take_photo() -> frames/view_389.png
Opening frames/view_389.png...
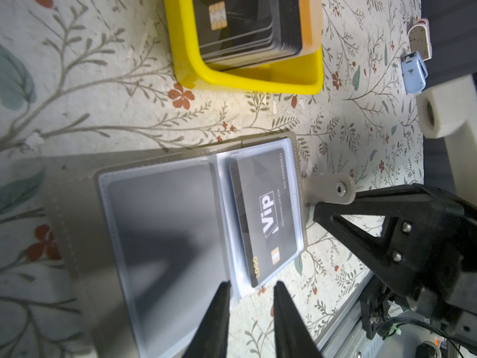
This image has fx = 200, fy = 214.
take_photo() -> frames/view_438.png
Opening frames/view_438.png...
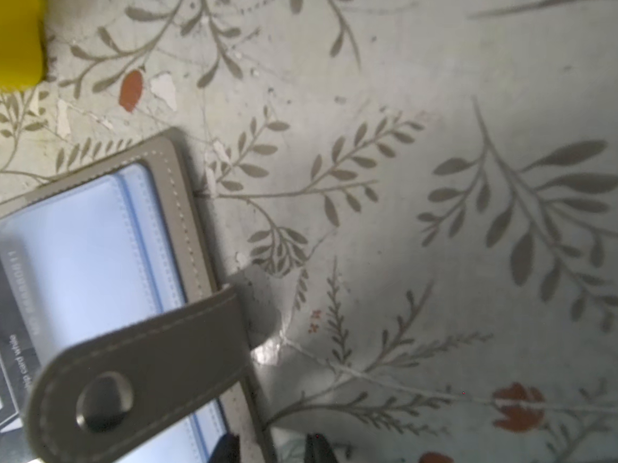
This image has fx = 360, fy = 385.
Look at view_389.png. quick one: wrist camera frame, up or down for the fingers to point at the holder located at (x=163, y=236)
up

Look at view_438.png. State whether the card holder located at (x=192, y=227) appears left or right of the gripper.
left

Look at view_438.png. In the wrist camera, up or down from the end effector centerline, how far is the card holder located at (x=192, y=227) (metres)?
up: 0.048 m

